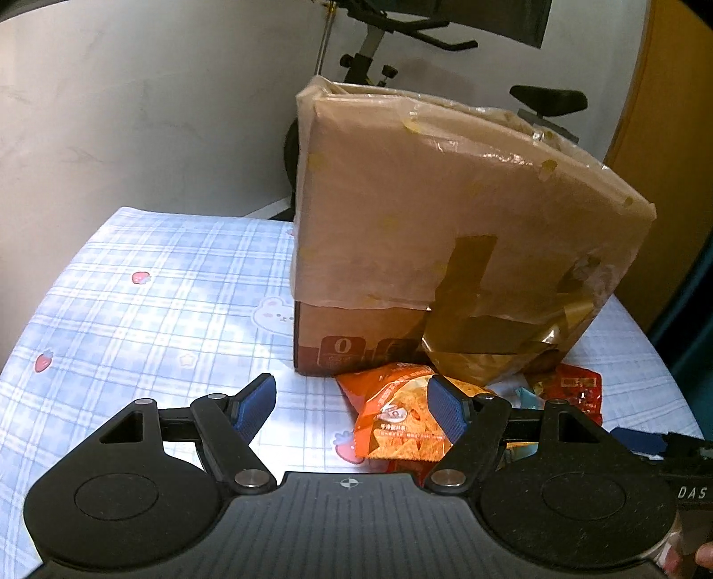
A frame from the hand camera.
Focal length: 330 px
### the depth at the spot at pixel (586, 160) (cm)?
Somewhere near 27.0 centimetres.

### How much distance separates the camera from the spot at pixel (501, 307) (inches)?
I'd say 8.9 inches.

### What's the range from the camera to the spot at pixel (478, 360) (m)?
It's 0.247 metres away.

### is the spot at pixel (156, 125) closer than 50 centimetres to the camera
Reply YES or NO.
NO.

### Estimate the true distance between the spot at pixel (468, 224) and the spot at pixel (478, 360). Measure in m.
Best guess: 0.120 metres.

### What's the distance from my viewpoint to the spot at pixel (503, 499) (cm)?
That's 4.9 centimetres.

